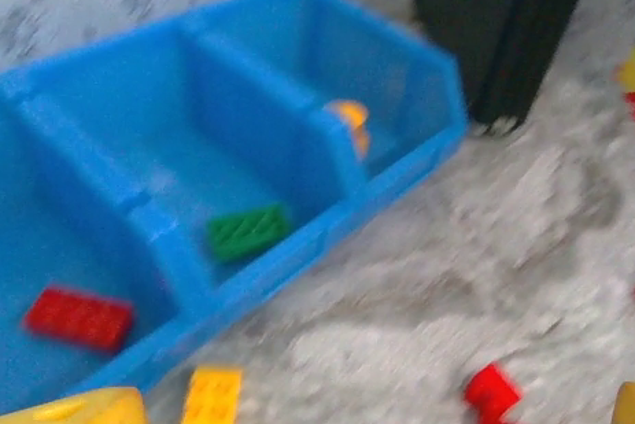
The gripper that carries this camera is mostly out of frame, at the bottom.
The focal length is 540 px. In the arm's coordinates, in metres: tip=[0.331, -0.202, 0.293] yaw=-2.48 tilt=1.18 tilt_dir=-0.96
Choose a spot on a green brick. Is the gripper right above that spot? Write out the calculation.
Green brick: pixel (235, 236)
Where the gripper would land: below the image
Error right in the image ~ -0.083 m
Error up in the image ~ 0.241 m
Image right, in the arm's axes = (cos(yaw), sin(yaw)) = (cos(-2.48), sin(-2.48)) = (-0.789, -0.614)
Image up, in the arm's axes = (-sin(yaw), cos(yaw)) = (0.614, -0.789)
Move = error right * image right + error up * image up = -0.083 * (-0.789, -0.614) + 0.241 * (0.614, -0.789) = (0.213, -0.139) m
New position = tip + move = (0.331, -0.202) + (0.213, -0.139) = (0.544, -0.341) m
Length of the move = sqrt(0.213**2 + (-0.139)**2) = 0.254 m
Lined up (within 0.02 m)? 0.254 >= 0.02, so no
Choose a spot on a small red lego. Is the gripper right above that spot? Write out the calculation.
Small red lego: pixel (70, 316)
Where the gripper would land: below the image
Error right in the image ~ -0.184 m
Error up in the image ~ 0.158 m
Image right, in the arm's axes = (cos(yaw), sin(yaw)) = (cos(-2.48), sin(-2.48)) = (-0.789, -0.614)
Image up, in the arm's axes = (-sin(yaw), cos(yaw)) = (0.614, -0.789)
Move = error right * image right + error up * image up = -0.184 * (-0.789, -0.614) + 0.158 * (0.614, -0.789) = (0.242, -0.012) m
New position = tip + move = (0.331, -0.202) + (0.242, -0.012) = (0.573, -0.214) m
Length of the move = sqrt(0.242**2 + (-0.012)**2) = 0.242 m
Lined up (within 0.02 m)? 0.242 >= 0.02, so no
